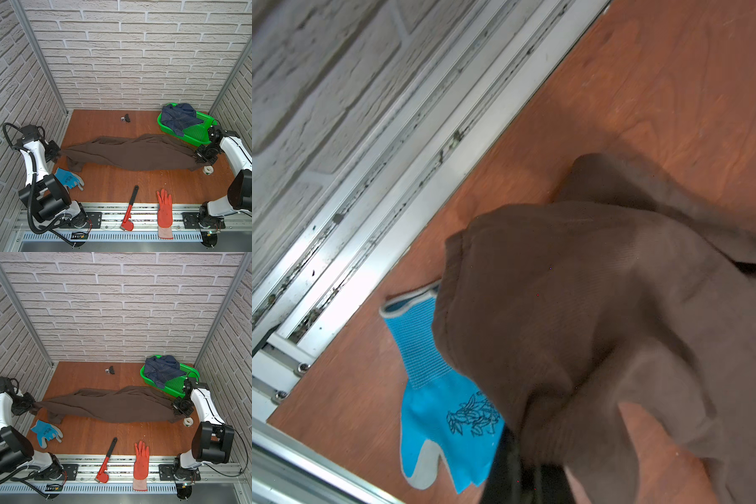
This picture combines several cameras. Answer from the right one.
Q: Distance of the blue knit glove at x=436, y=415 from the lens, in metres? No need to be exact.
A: 0.24 metres, roughly.
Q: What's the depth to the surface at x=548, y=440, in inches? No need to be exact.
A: It's about 3 inches away.
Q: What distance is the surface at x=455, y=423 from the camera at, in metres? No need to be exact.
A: Roughly 0.24 metres from the viewpoint.
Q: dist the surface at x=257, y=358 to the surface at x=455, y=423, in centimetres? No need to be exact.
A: That's roughly 18 centimetres.
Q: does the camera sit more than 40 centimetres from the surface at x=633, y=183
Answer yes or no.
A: No
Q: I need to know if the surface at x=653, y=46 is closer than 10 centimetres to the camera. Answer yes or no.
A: No
